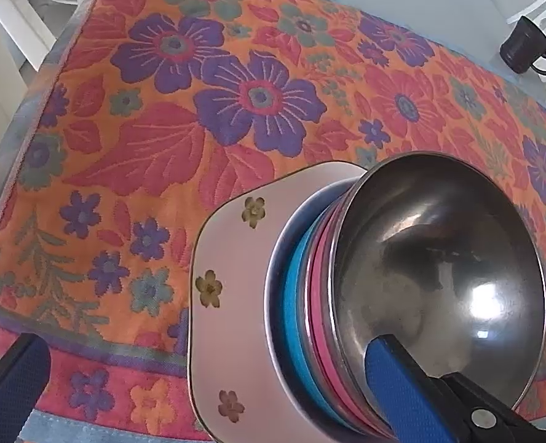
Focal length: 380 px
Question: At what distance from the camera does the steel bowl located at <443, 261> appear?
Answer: 0.177 metres

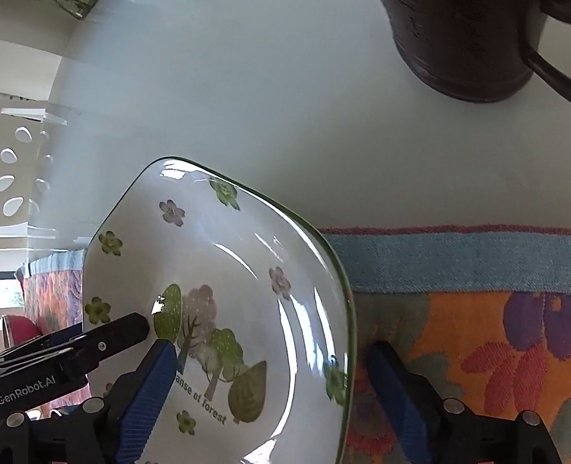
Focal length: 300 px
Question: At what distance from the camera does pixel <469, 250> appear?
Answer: 0.103 metres

